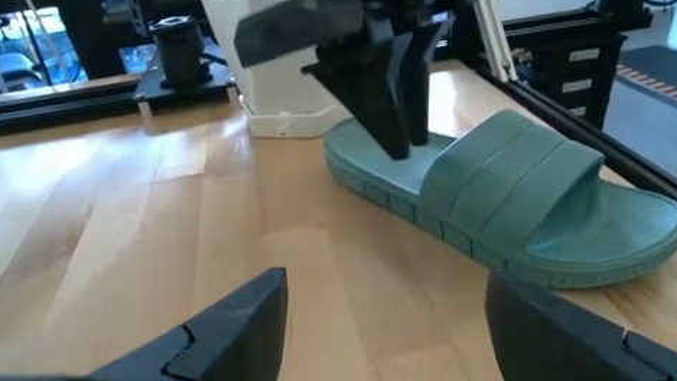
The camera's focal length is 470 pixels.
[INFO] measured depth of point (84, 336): 27.4 cm
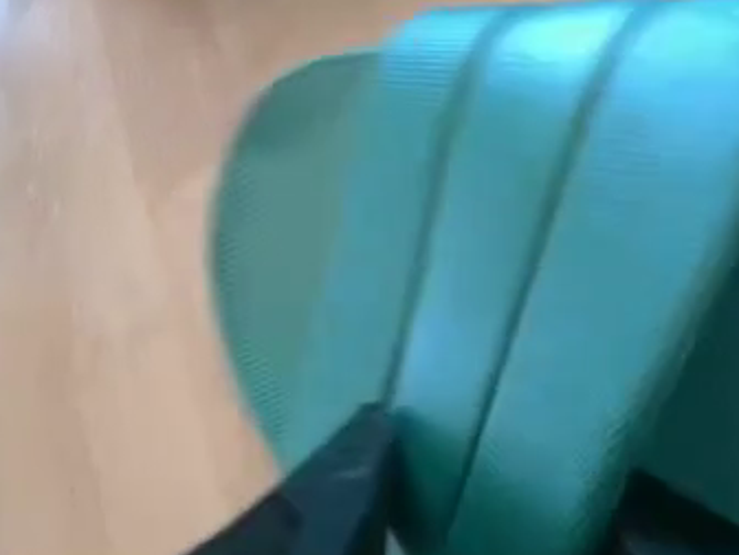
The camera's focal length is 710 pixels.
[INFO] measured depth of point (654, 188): 7.8 cm
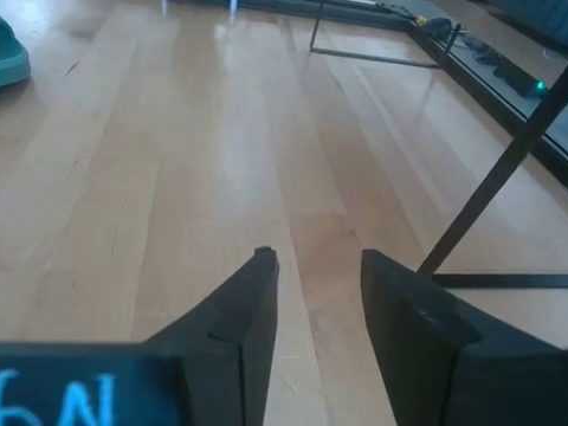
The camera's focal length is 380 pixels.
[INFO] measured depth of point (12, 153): 27.6 cm
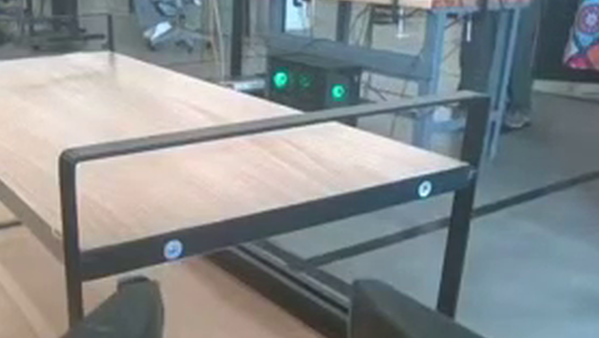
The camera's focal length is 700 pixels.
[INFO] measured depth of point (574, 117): 504.2 cm
